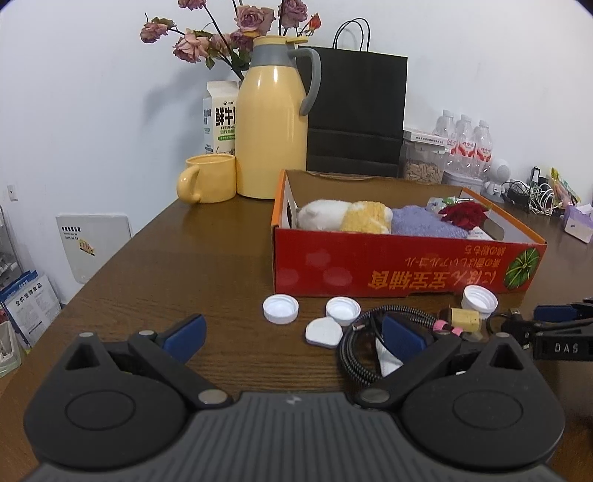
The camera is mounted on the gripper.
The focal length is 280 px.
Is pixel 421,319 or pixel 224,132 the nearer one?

Pixel 421,319 is nearer the lens.

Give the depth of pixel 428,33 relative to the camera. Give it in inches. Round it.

About 20 in from the camera.

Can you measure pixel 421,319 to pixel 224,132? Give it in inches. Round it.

roughly 20 in

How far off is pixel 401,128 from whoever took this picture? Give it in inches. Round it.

Approximately 22 in.

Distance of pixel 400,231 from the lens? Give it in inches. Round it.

Close to 13 in.

